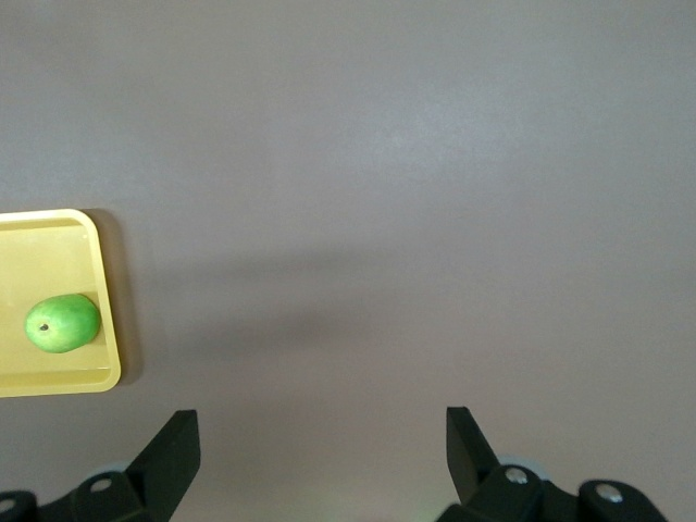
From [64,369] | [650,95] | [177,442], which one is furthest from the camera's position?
[64,369]

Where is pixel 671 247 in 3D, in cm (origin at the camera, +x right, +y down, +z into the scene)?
(43.1, -2.1, 56.0)

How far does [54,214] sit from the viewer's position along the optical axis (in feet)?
1.849

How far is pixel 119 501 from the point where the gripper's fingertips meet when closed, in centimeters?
8.0

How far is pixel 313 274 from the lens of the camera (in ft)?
1.935

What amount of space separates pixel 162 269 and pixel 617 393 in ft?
2.219

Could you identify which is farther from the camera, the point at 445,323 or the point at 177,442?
the point at 445,323

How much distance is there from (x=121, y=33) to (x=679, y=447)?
96.8 cm

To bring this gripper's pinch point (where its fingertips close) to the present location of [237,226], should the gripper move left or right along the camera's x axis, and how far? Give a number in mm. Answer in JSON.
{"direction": "left", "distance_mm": 146}

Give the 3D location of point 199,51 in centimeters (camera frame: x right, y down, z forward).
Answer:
(-19.7, -27.5, 54.4)

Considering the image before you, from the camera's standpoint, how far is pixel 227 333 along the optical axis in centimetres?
61.1

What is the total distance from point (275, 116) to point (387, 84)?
15.2 centimetres

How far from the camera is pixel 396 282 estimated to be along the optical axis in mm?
586

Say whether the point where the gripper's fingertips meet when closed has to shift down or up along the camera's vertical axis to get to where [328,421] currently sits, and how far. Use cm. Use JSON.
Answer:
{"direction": "down", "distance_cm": 17.8}

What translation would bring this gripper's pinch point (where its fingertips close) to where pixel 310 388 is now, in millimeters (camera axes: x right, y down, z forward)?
(-48, 126, 457)

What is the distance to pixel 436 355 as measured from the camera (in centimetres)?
60.2

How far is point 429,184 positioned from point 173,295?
15.47 inches

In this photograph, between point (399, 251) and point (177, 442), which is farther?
point (399, 251)

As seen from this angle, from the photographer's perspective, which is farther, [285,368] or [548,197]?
[285,368]

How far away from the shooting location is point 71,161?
0.578 m

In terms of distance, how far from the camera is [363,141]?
1.819 ft

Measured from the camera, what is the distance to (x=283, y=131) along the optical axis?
557 millimetres

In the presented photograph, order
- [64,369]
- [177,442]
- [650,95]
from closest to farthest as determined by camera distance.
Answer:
[177,442] < [650,95] < [64,369]

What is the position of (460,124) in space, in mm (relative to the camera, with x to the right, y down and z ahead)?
(143, -180, 545)

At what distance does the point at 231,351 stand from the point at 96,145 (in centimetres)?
34.3

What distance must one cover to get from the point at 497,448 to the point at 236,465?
39.9 cm

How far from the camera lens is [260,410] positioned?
2.069ft
